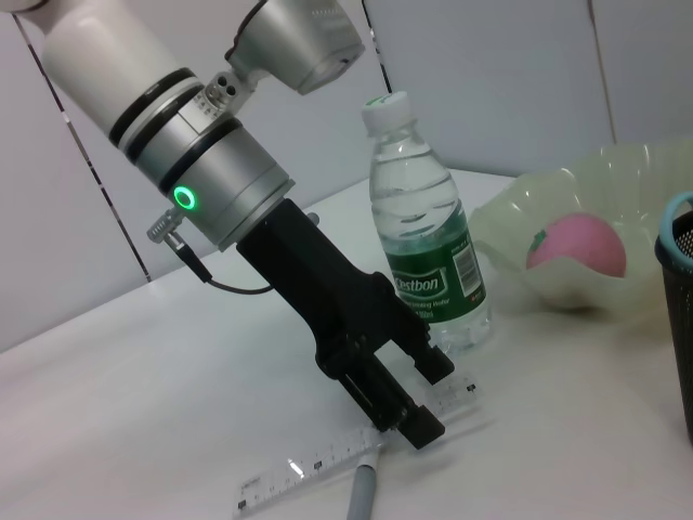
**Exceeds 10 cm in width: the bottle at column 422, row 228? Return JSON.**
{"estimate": false}

